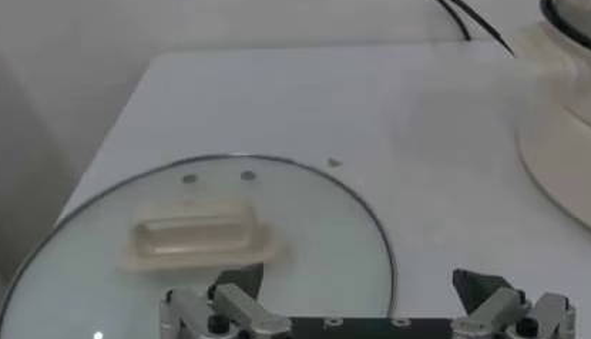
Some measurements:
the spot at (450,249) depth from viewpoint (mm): 362
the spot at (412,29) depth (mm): 630
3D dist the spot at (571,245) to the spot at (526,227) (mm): 36
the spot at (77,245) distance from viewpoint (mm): 377
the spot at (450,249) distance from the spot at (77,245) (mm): 291
